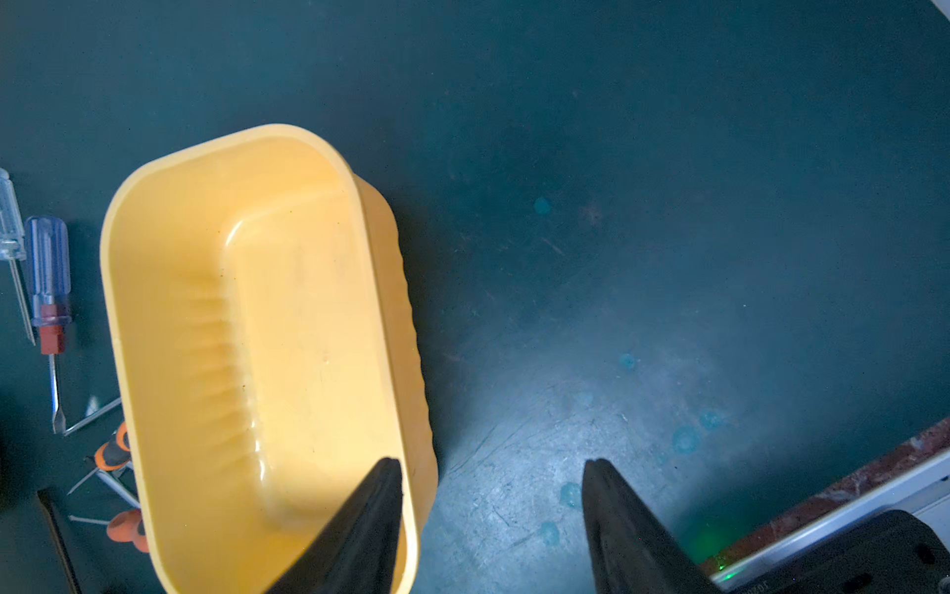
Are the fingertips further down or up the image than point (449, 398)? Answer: down
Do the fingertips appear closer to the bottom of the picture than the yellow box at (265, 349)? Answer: yes
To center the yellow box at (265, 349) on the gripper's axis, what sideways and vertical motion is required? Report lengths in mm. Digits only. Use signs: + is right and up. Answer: [-164, -58]
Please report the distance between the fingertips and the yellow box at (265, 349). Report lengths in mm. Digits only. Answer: 225
